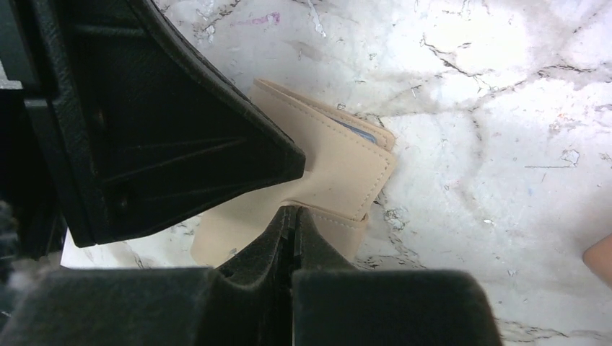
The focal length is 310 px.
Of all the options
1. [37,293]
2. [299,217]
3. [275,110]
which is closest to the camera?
[37,293]

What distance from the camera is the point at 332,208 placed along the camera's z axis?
0.505ft

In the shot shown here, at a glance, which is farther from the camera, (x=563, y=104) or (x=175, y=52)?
(x=563, y=104)

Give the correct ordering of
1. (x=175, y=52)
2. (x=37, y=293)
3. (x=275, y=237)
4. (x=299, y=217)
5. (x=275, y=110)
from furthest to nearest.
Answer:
(x=275, y=110) → (x=299, y=217) → (x=275, y=237) → (x=175, y=52) → (x=37, y=293)

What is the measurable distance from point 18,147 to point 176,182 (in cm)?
4.4

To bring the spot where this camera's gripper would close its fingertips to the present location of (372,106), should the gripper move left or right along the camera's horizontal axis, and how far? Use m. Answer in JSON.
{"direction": "right", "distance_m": 0.036}

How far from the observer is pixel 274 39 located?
0.506 ft

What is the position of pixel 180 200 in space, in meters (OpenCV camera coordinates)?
(-0.046, 0.009, 0.113)

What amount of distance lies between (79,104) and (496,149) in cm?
15.5

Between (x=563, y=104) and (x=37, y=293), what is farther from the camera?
(x=563, y=104)

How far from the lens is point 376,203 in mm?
160

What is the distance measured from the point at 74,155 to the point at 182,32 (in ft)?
0.376

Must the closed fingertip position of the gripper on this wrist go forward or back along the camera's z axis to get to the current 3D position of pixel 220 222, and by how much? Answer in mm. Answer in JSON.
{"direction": "forward", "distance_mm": 28}

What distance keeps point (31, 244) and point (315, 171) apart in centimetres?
10.6

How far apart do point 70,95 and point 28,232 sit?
0.037 m

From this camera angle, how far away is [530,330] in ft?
0.511

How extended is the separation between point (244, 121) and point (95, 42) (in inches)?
1.88

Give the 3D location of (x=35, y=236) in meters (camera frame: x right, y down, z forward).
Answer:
(-0.069, 0.016, 0.078)

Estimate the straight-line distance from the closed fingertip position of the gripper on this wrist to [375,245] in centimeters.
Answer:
4.8

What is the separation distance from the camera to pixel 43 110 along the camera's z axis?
68mm

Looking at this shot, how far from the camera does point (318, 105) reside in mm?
156

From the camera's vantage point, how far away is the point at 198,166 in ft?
0.363

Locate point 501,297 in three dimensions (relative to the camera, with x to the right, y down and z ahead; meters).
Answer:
(0.097, 0.062, 0.156)

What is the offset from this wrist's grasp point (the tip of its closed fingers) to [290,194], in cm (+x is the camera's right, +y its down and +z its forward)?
(-0.4, -0.9, 0.9)

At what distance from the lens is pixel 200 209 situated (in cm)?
11.7

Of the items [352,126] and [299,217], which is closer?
[299,217]

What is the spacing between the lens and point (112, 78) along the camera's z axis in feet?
0.264
